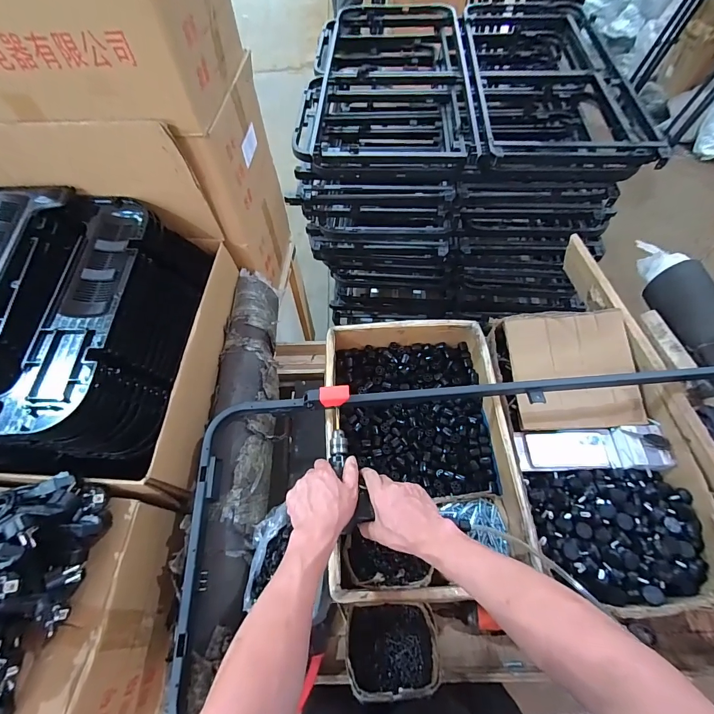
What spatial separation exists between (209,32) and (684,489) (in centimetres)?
121.1

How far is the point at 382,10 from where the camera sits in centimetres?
161.5

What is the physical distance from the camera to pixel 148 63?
21.44 inches

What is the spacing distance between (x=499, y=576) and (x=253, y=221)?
839mm

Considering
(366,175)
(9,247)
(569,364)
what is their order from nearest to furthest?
(9,247), (569,364), (366,175)

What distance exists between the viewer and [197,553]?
575 mm

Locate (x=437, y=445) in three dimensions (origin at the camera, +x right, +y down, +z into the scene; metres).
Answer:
(0.177, 0.195, 0.799)

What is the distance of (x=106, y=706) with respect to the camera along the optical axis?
1.719ft

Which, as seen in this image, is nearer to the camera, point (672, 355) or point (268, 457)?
point (268, 457)

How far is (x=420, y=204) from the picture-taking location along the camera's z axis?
4.120 feet

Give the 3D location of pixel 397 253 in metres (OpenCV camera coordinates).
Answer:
(0.152, -0.387, 1.356)

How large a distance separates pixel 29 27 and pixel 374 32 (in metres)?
1.606

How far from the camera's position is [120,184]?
2.385 feet

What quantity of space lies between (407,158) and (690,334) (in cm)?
87.8

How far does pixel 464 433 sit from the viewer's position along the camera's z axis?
31.06 inches

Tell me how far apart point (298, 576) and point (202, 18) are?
87.2 cm

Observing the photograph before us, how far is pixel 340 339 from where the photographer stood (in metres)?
0.866

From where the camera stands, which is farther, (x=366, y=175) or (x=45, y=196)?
(x=366, y=175)

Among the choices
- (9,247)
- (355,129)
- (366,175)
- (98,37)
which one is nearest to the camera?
(98,37)

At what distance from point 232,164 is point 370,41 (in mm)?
1447

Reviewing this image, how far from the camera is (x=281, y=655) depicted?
0.387 meters

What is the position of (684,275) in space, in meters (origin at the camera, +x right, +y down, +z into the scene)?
(0.792, -0.196, 0.879)
